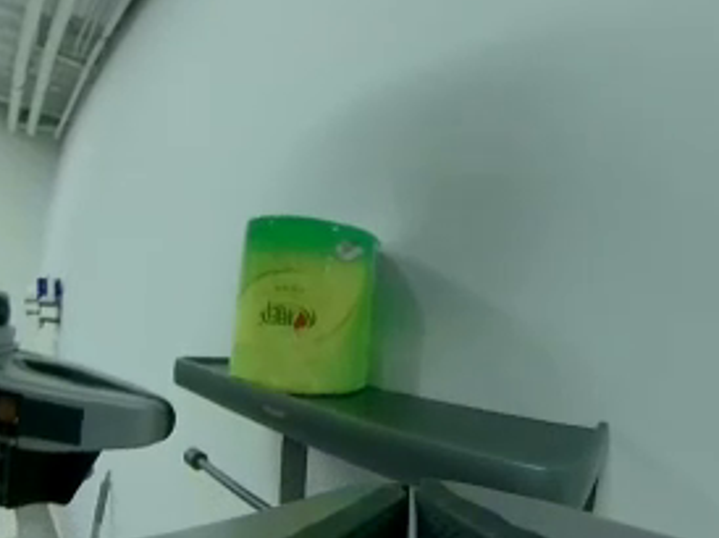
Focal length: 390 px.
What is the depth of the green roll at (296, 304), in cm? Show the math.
Physical size ≈ 7.8 cm
Edge pixels: (241, 299), (371, 313)
Size in the image = √((371 − 241)² + (313 − 299)²) = 131 px
Depth = focal length × physical size / size in the image = 390 × 7.8 / 131 = 23.2 cm
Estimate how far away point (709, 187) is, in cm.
17.2
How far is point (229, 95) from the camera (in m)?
0.500
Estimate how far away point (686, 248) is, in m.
0.177
